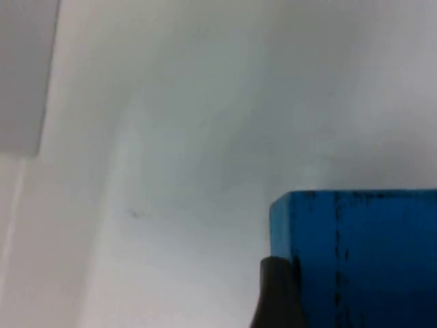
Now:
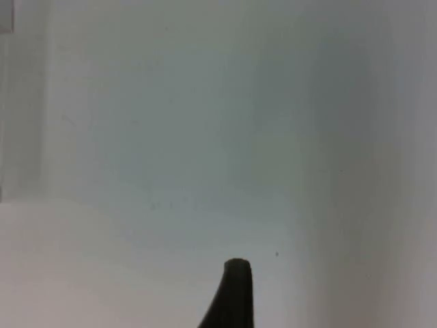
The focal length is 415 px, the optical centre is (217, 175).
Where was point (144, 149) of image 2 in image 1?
out of view
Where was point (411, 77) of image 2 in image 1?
out of view
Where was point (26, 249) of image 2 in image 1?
out of view
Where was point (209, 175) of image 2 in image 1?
out of view
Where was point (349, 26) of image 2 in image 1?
out of view
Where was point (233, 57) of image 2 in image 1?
out of view
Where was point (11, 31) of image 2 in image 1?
[29, 152]
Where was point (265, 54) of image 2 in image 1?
out of view
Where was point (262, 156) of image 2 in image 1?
out of view
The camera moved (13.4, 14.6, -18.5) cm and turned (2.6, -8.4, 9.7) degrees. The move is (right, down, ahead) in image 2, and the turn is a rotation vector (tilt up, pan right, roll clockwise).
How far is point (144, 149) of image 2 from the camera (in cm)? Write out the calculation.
Same point in image 1: out of view, so can't triangulate
Depth by eye ~ 36.5 cm
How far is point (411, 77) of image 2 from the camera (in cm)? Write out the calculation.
Same point in image 1: out of view, so can't triangulate
Depth by eye ~ 33.1 cm
